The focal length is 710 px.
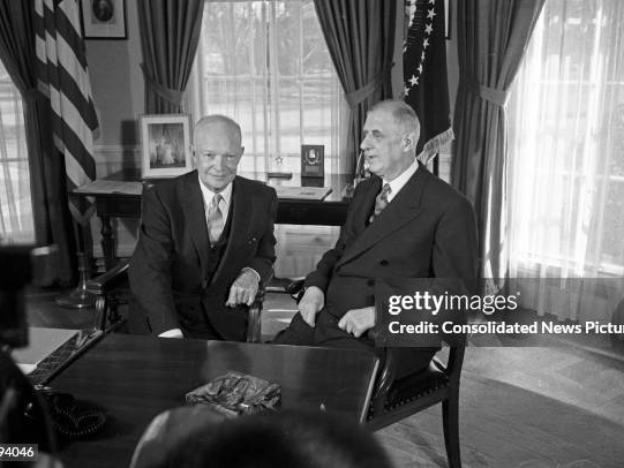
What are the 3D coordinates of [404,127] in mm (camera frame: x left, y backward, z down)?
(-357, -2744, -413)

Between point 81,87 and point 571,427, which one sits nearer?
point 571,427

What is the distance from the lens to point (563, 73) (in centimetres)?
408

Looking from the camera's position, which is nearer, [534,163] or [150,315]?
[150,315]

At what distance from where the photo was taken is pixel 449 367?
8.12 ft

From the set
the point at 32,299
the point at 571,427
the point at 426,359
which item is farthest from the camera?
the point at 571,427

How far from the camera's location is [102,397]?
1.79 m

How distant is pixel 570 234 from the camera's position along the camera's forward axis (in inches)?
168

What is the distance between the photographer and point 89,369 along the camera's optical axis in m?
1.97

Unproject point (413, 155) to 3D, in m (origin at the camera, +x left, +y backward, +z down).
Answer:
(-0.39, -2.73, -0.30)

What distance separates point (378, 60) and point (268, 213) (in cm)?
205

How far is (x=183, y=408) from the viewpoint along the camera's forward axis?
0.26m

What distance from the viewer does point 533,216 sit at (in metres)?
4.42

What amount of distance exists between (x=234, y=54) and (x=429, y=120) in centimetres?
149

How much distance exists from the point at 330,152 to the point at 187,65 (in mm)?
1135

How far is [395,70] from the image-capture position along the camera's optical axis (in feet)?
15.4

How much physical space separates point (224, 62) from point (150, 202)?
2.38 m

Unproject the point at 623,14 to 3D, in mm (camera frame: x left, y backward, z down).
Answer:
(-1648, -3755, -1163)

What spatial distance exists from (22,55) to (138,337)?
3197mm

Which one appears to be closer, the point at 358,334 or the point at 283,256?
the point at 358,334

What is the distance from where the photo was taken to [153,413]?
67.4 inches

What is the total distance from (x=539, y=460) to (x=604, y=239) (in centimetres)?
182

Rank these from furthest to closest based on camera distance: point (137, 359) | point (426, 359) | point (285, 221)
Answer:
point (285, 221) → point (426, 359) → point (137, 359)
